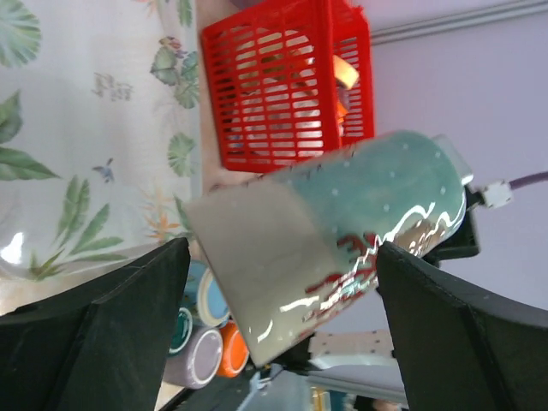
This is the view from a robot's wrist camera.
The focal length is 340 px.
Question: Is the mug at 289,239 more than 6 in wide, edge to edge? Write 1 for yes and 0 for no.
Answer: 0

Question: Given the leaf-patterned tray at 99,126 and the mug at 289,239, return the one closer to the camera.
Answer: the mug

